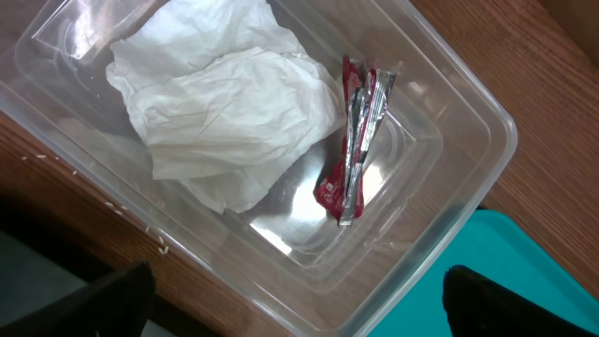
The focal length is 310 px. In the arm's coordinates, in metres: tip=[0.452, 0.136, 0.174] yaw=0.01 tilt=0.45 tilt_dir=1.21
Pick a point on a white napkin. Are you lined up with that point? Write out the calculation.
White napkin: at (231, 97)
Spot straight below the gripper: (266, 200)
Offset right in the image ~ -0.028 m
Offset up in the image ~ 0.081 m
Image right, in the arm's axes = (cos(yaw), sin(yaw)) = (cos(0.01), sin(0.01)) = (1.000, 0.010)
Image up, in the arm's axes = (-sin(yaw), cos(yaw)) = (-0.010, 1.000)
Move = offset right * image right + offset up * image up = -0.028 * (1.000, 0.010) + 0.081 * (-0.010, 1.000) = (-0.029, 0.081) m
Goal = tip + move = (0.452, 0.136) + (-0.029, 0.081) = (0.423, 0.217) m
Length of the move = sqrt((-0.029)**2 + 0.081**2) = 0.086 m
Lined up (within 0.02 m)? 0.086 >= 0.02, so no
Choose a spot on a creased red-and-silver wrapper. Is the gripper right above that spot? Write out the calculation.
Creased red-and-silver wrapper: at (367, 80)
Spot straight below the gripper: (266, 200)
Offset right in the image ~ 0.060 m
Offset up in the image ~ 0.088 m
Image right, in the arm's axes = (cos(yaw), sin(yaw)) = (cos(0.01), sin(0.01)) = (1.000, 0.010)
Image up, in the arm's axes = (-sin(yaw), cos(yaw)) = (-0.010, 1.000)
Move = offset right * image right + offset up * image up = 0.060 * (1.000, 0.010) + 0.088 * (-0.010, 1.000) = (0.059, 0.089) m
Goal = tip + move = (0.452, 0.136) + (0.059, 0.089) = (0.511, 0.225) m
Length of the move = sqrt(0.059**2 + 0.089**2) = 0.107 m
Lined up (within 0.02 m)? 0.107 >= 0.02, so no
